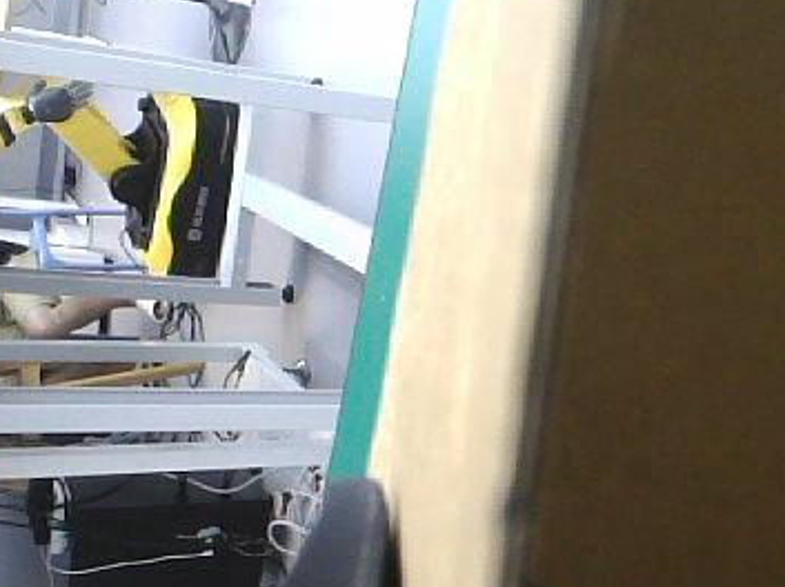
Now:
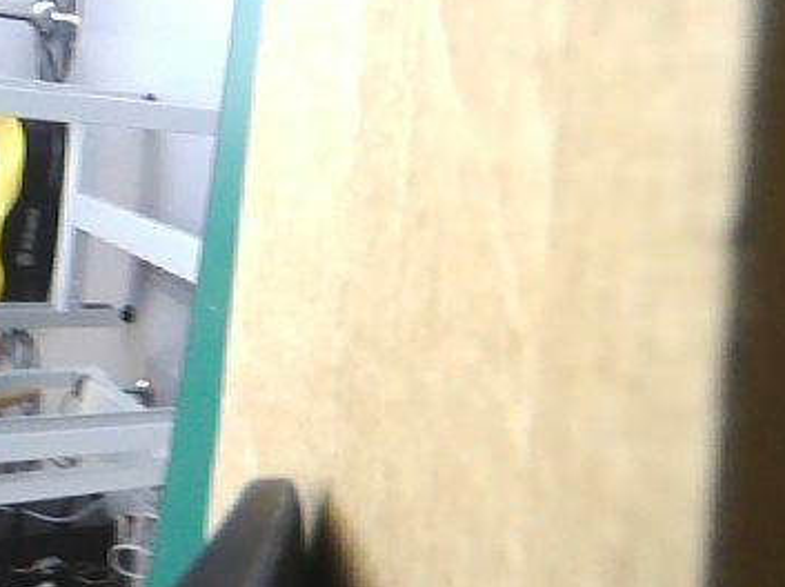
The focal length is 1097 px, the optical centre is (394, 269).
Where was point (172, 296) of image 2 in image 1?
[331, 279]
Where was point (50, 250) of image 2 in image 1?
[219, 227]
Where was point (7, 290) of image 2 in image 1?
[177, 263]
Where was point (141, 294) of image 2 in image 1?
[302, 275]
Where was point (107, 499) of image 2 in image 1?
[266, 474]
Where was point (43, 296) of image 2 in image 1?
[211, 272]
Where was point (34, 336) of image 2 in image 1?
[201, 311]
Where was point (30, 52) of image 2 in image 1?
[206, 33]
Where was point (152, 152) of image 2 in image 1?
[315, 136]
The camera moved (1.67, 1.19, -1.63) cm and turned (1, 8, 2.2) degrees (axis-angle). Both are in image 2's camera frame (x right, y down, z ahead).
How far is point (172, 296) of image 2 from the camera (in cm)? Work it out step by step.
Same point in image 1: (331, 279)
Lens distortion: small
With the camera's turn undone = (331, 279) rotated by (-1, -8, -2.2) degrees = (176, 304)
Disparity in y = 304 - 296 = 8 px, too small to triangulate
Depth by eye ~ 288.9 cm
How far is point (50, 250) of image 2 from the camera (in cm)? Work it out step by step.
Same point in image 1: (219, 227)
Lens distortion: small
With the camera's turn undone = (219, 227) rotated by (-1, -8, -2.2) degrees = (56, 255)
Disparity in x = 56 - 50 = 6 px, too small to triangulate
Depth by eye ~ 336.2 cm
